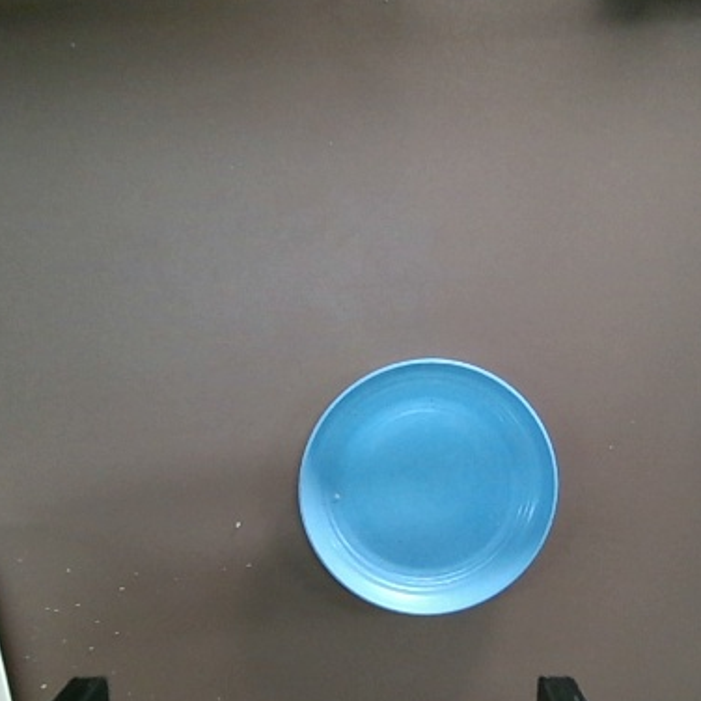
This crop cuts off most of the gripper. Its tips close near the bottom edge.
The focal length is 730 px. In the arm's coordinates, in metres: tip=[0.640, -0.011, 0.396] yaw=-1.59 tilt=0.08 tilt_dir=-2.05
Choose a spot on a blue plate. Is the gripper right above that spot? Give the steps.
Blue plate: at (429, 483)
Going straight down, the gripper lands at: (323, 437)
Offset right in the image ≈ 0.082 m
Offset up in the image ≈ -0.040 m
Image right, in the arm's axes = (cos(yaw), sin(yaw)) = (cos(-1.59), sin(-1.59)) = (-0.019, -1.000)
Image up, in the arm's axes = (-sin(yaw), cos(yaw)) = (1.000, -0.019)
Move = offset right · image right + offset up · image up = 0.082 · (-0.019, -1.000) + (-0.040) · (1.000, -0.019) = (-0.042, -0.081) m
Target = tip + move = (0.640, -0.011) + (-0.042, -0.081) = (0.598, -0.092) m
Length of the move = √((-0.042)² + (-0.081)²) = 0.091 m
Lined up (within 0.02 m)? 0.091 ≥ 0.02, so no
